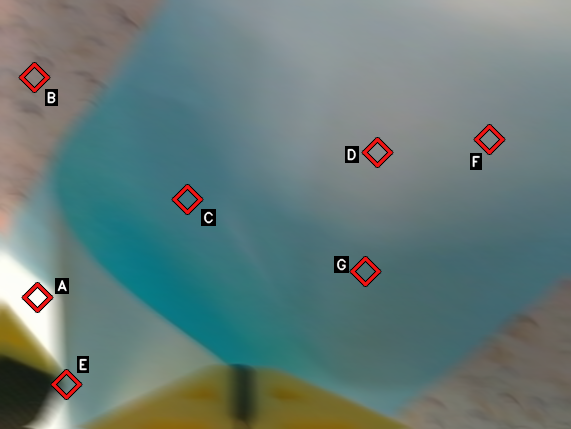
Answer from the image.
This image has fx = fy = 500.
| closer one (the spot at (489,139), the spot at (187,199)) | spot at (489,139) |
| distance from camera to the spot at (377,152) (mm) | 97 |
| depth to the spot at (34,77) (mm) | 122 |
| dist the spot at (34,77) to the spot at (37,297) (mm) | 58 |
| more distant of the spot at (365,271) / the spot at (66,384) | spot at (66,384) |
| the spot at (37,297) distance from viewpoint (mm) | 130 |
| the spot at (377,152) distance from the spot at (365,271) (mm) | 23 |
